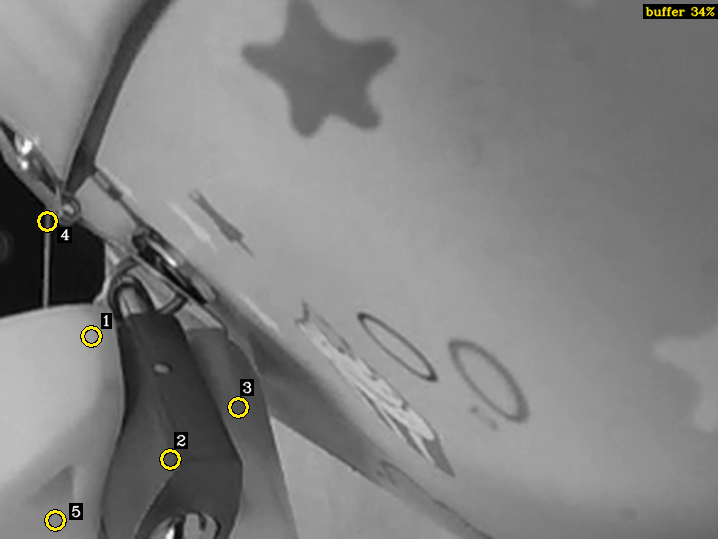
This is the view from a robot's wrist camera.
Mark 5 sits 107 millimetres from the camera.
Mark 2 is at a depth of 102 millimetres.
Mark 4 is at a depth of 197 millimetres.
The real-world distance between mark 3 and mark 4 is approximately 93 millimetres.
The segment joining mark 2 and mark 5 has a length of 17 millimetres.
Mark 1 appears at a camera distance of 110 millimetres.
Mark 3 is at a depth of 124 millimetres.
